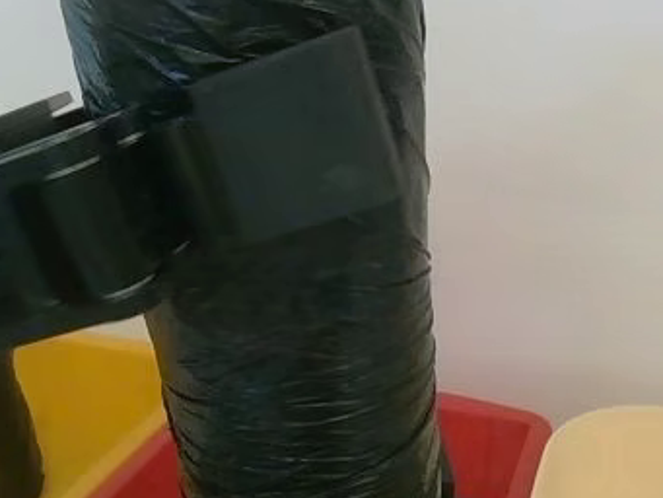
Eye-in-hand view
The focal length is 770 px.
Prompt: How far off is pixel (x=529, y=0) from whoever took this picture?
Response: 39.6 centimetres

Prompt: Depth ordering question: pixel (x=331, y=417) in front of pixel (x=547, y=197) relative to the camera? Reply YES or NO.
Response: YES

Prompt: Do you think pixel (x=543, y=446) or pixel (x=90, y=401) is closer to the camera?
Response: Pixel (x=543, y=446)

